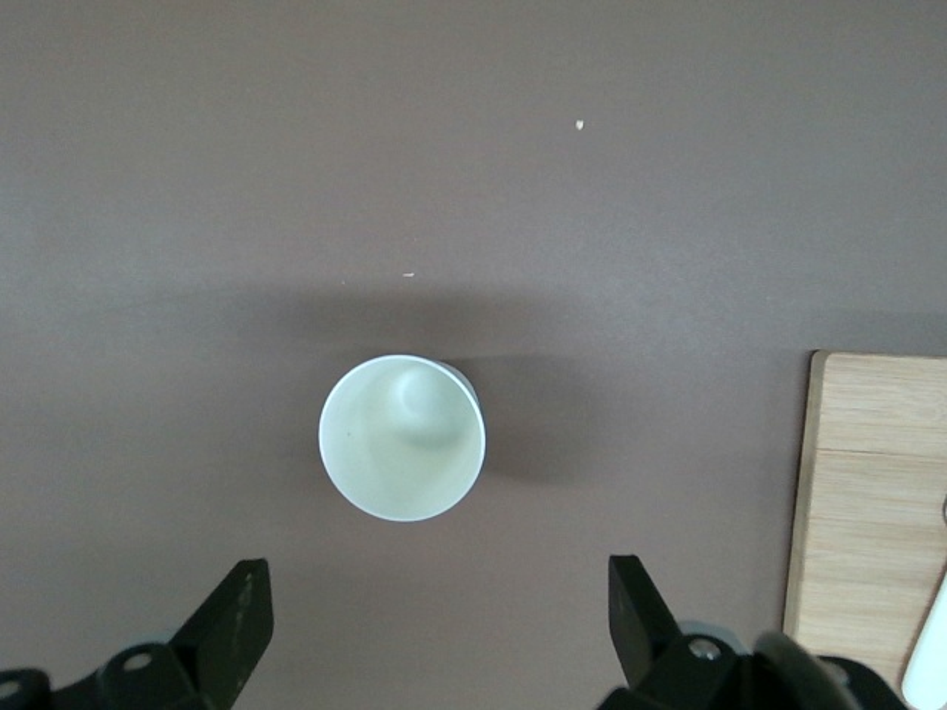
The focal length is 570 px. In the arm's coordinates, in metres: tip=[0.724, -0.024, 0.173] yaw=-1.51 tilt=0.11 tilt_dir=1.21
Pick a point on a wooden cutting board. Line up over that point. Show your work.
Wooden cutting board: pixel (869, 528)
Going straight down, the gripper lands at: (473, 473)
Error right in the picture ≈ 0.207 m
Error up in the picture ≈ -0.045 m
Picture right, in the arm's axes = (cos(yaw), sin(yaw)) = (cos(-1.51), sin(-1.51)) = (0.061, -0.998)
Picture up, in the arm's axes = (-sin(yaw), cos(yaw)) = (0.998, 0.061)
Move = error right · picture right + error up · picture up = 0.207 · (0.061, -0.998) + (-0.045) · (0.998, 0.061) = (-0.032, -0.209) m
Goal = tip + move = (0.724, -0.024) + (-0.032, -0.209) = (0.692, -0.233) m
Distance to move = √((-0.032)² + (-0.209)²) = 0.211 m
Lined up already (within 0.02 m)? 0.211 ≥ 0.02, so no
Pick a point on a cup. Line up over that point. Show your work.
Cup: pixel (403, 432)
Going straight down, the gripper lands at: (473, 473)
Error right in the picture ≈ -0.050 m
Error up in the picture ≈ 0.004 m
Picture right, in the arm's axes = (cos(yaw), sin(yaw)) = (cos(-1.51), sin(-1.51)) = (0.061, -0.998)
Picture up, in the arm's axes = (-sin(yaw), cos(yaw)) = (0.998, 0.061)
Move = error right · picture right + error up · picture up = -0.050 · (0.061, -0.998) + 0.004 · (0.998, 0.061) = (0.001, 0.050) m
Goal = tip + move = (0.724, -0.024) + (0.001, 0.050) = (0.725, 0.026) m
Distance to move = √(0.001² + 0.050²) = 0.050 m
Lined up already (within 0.02 m)? 0.050 ≥ 0.02, so no
